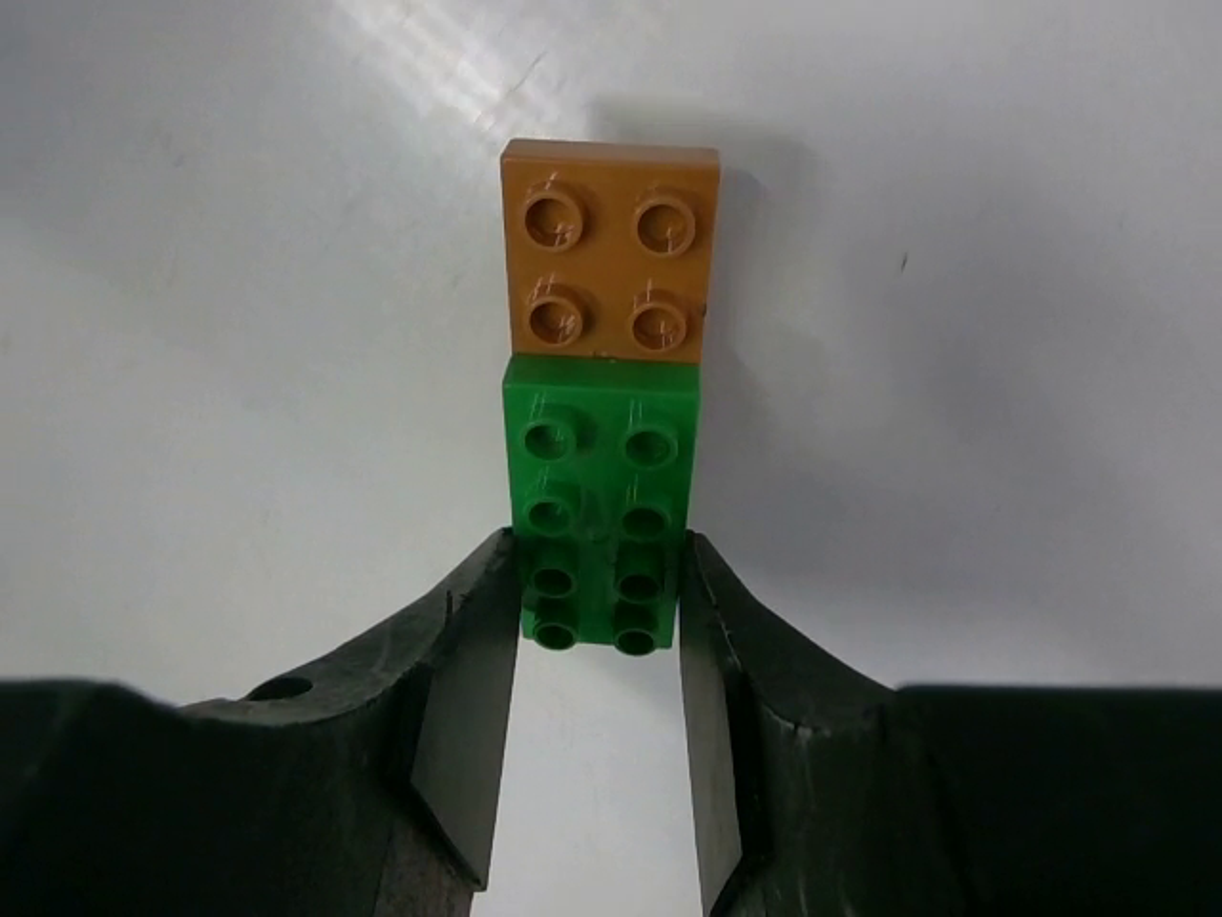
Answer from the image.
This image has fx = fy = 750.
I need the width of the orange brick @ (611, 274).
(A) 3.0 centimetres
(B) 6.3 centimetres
A

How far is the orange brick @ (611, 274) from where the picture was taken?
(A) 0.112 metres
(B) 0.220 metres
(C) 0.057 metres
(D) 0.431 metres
A

